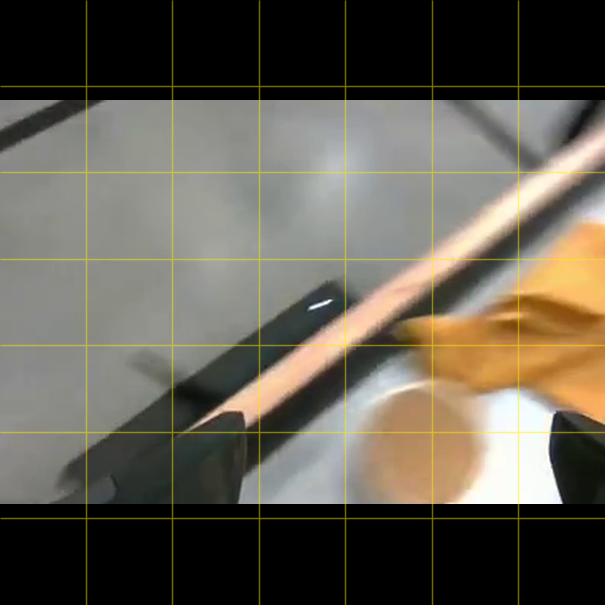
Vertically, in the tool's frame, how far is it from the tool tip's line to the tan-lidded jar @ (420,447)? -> Down: 0.060 m
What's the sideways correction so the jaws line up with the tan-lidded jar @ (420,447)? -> Right: 0.017 m
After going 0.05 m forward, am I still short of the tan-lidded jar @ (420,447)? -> Yes
